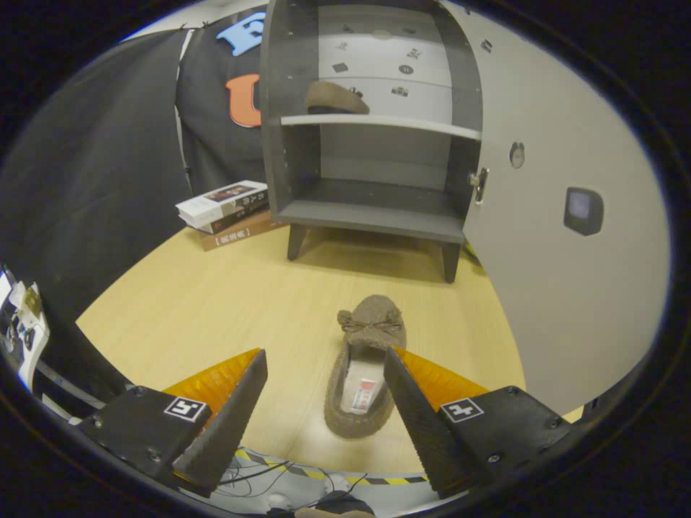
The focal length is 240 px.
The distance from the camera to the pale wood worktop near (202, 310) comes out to thirty-six centimetres.
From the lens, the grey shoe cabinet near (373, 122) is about thirty-one centimetres away.
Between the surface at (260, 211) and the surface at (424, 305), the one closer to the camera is the surface at (424, 305).
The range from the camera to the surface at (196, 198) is fifty-six centimetres.
